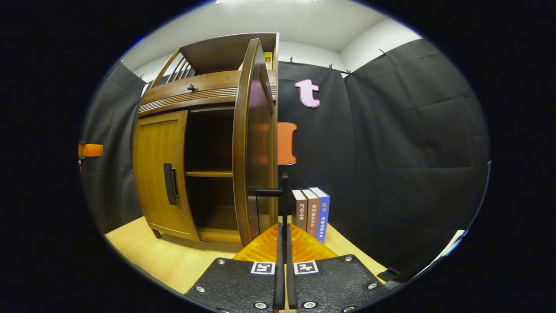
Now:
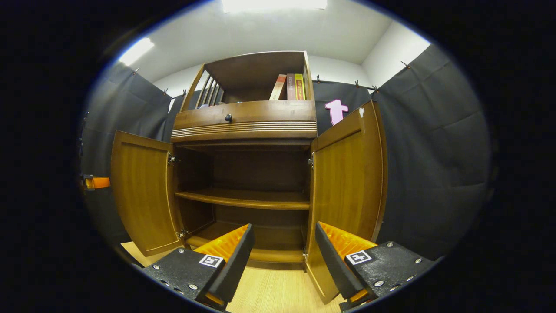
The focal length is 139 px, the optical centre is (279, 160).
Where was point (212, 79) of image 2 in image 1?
[185, 60]
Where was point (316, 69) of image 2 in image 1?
[291, 53]
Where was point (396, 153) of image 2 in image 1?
[367, 133]
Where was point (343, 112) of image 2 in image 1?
[313, 91]
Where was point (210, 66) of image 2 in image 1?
[185, 48]
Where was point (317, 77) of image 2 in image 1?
[290, 59]
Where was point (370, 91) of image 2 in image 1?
[343, 75]
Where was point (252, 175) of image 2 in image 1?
[216, 151]
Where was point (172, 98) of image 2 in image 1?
[146, 83]
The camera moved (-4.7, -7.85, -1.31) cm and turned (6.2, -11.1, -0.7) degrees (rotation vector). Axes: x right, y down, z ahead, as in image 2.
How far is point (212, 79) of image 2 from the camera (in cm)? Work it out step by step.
Same point in image 1: (185, 60)
Lens distortion: too large to triangulate
Depth by eye ≈ 69.9 cm
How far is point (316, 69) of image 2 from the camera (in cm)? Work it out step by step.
Same point in image 1: (291, 53)
Lens distortion: too large to triangulate
Depth by eye ≈ 164.7 cm
